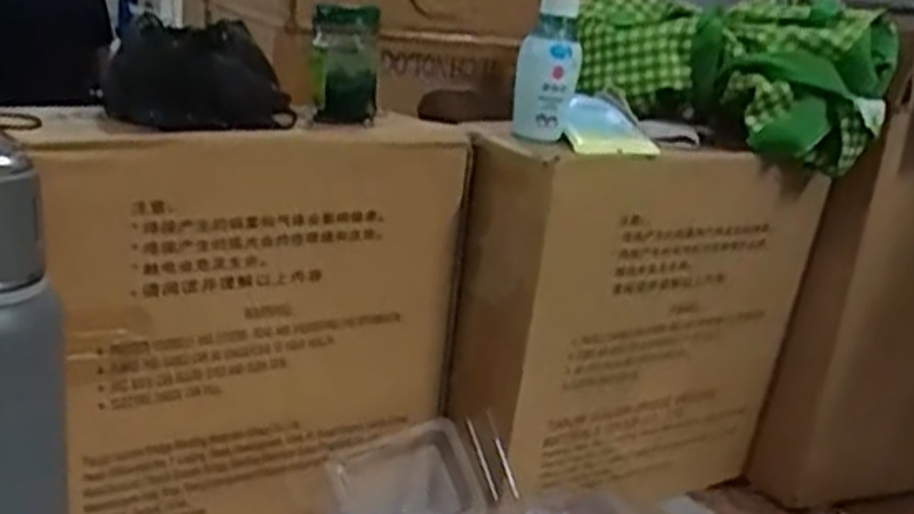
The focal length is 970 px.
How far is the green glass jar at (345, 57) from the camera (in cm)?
60.0
